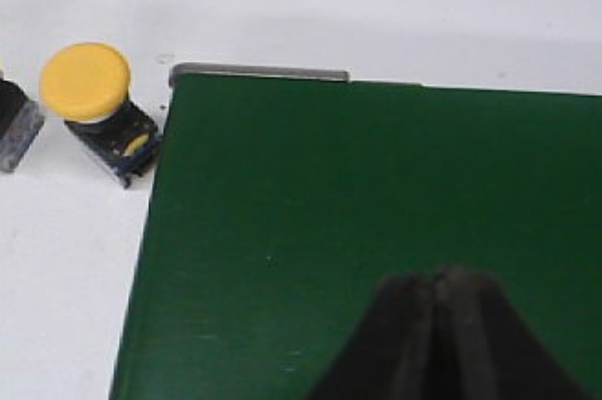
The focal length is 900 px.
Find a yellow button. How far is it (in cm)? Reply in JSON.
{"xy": [87, 76], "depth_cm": 38.7}
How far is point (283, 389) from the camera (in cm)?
33.5
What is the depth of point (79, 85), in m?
0.385
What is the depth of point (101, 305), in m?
0.416
